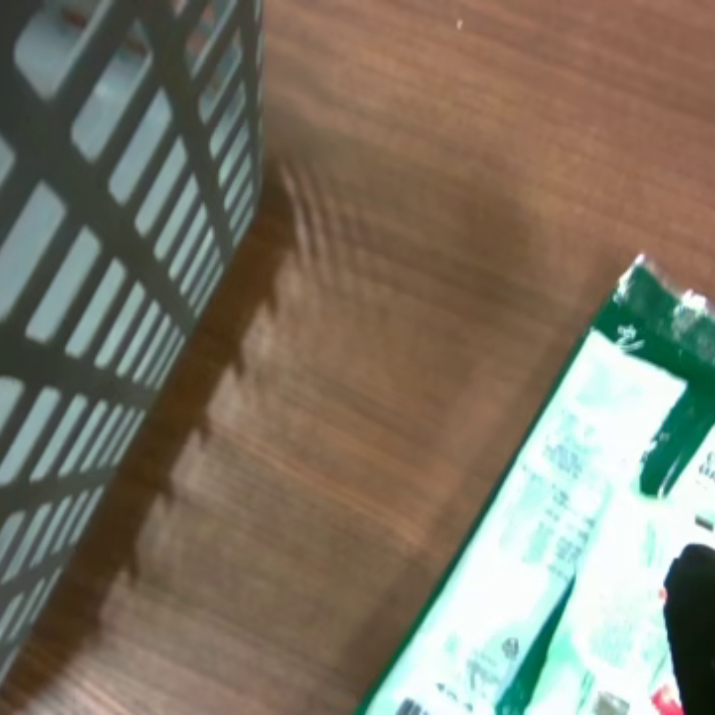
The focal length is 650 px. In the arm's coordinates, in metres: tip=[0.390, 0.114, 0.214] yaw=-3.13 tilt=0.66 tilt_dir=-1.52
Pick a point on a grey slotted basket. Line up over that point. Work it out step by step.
Grey slotted basket: at (18, 358)
Spot straight below the gripper: (340, 520)
Error right in the image ~ -0.080 m
Error up in the image ~ 0.046 m
Image right, in the arm's axes = (cos(yaw), sin(yaw)) = (cos(-3.13), sin(-3.13)) = (-1.000, -0.012)
Image up, in the arm's axes = (-sin(yaw), cos(yaw)) = (0.012, -1.000)
Move = error right * image right + error up * image up = -0.080 * (-1.000, -0.012) + 0.046 * (0.012, -1.000) = (0.081, -0.045) m
Goal = tip + move = (0.390, 0.114) + (0.081, -0.045) = (0.471, 0.069) m
Distance to move = sqrt(0.081**2 + (-0.045)**2) = 0.093 m
Lined up to begin with (within 0.02 m)? 0.093 >= 0.02, so no
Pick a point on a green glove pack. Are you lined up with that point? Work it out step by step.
Green glove pack: at (690, 424)
Spot straight below the gripper: (340, 520)
Error right in the image ~ 0.171 m
Error up in the image ~ 0.047 m
Image right, in the arm's axes = (cos(yaw), sin(yaw)) = (cos(-3.13), sin(-3.13)) = (-1.000, -0.012)
Image up, in the arm's axes = (-sin(yaw), cos(yaw)) = (0.012, -1.000)
Move = error right * image right + error up * image up = 0.171 * (-1.000, -0.012) + 0.047 * (0.012, -1.000) = (-0.170, -0.049) m
Goal = tip + move = (0.390, 0.114) + (-0.170, -0.049) = (0.220, 0.065) m
Distance to move = sqrt((-0.170)**2 + (-0.049)**2) = 0.177 m
Lined up (within 0.02 m)? 0.177 >= 0.02, so no
